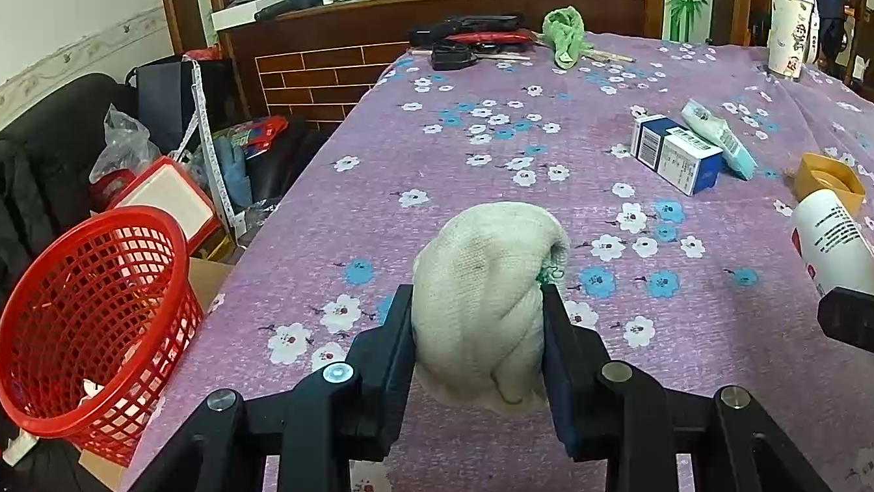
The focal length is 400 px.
Input: With the gripper camera view in mind, would the rag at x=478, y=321 be narrower than 7 centimeters?
Output: yes
Input: Which way must the blue-and-white box at x=669, y=148 move to reach the rag, left or right?
Output: left
Input: To be at the rag, must the blue-and-white box at x=669, y=148 go farther from the camera or closer to it?
Output: closer
Input: Take the blue-and-white box at x=669, y=148 as the reference point: in the frame, is the rag up or down from it?
Output: down
